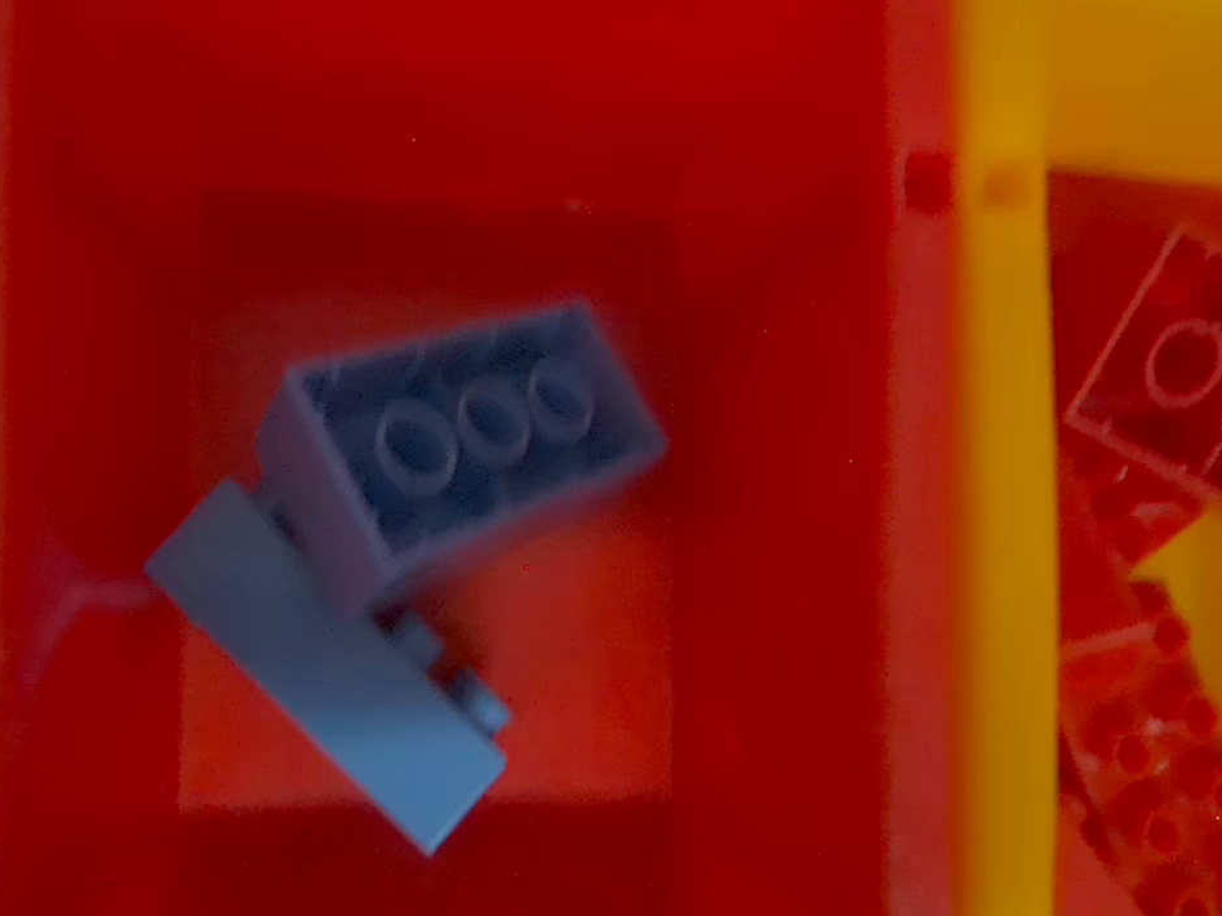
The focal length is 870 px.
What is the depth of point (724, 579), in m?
0.16
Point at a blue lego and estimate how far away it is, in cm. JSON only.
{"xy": [440, 440], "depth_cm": 12.5}
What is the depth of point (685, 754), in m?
0.17
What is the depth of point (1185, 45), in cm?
12.2
